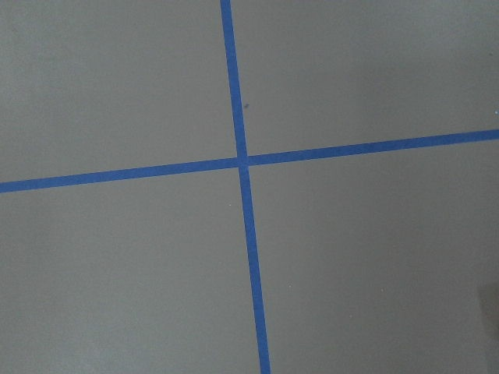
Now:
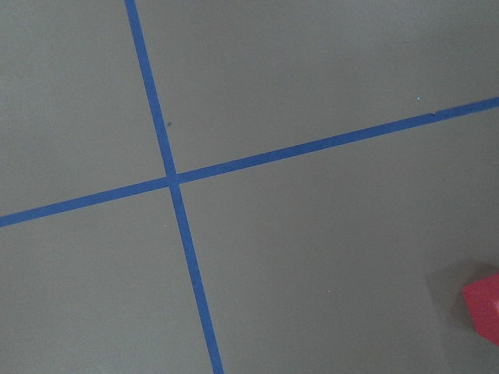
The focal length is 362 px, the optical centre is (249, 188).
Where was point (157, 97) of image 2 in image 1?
[238, 77]
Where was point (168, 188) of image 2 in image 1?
[237, 169]
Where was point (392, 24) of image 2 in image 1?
[480, 35]
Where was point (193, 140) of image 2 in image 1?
[268, 125]
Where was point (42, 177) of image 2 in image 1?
[116, 142]
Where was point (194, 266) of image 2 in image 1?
[253, 248]
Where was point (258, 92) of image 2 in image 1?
[338, 85]
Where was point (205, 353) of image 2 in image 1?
[253, 333]
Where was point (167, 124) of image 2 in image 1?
[244, 105]
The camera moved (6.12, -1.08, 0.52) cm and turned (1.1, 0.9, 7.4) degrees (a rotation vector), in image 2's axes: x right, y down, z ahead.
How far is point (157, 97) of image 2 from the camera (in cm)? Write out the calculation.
In image 1: (238, 77)
Lens distortion: small
With the camera's turn undone = (238, 77) rotated by (-1.1, -0.9, -7.4) degrees = (219, 87)
Parallax in x = 219 - 157 = 62 px
Pixels from centre = 219 - 249 = -30 px
Depth = (focal length · move right - pixels from centre · move ahead) / parallax = (362 · 6.12 - (-30) · 0.52) / 62 = (2215.44 - (-15.6)) / 62 = 2231.04 / 62 = 36.0 cm
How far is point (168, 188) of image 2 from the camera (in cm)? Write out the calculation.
In image 1: (237, 169)
Lens distortion: small
With the camera's turn undone = (237, 169) rotated by (-1.1, -0.9, -7.4) degrees = (229, 178)
Parallax in x = 229 - 168 = 61 px
Pixels from centre = 229 - 249 = -20 px
Depth = (focal length · move right - pixels from centre · move ahead) / parallax = (362 · 6.12 - (-20) · 0.52) / 61 = (2215.44 - (-10.4)) / 61 = 2225.84 / 61 = 36.5 cm
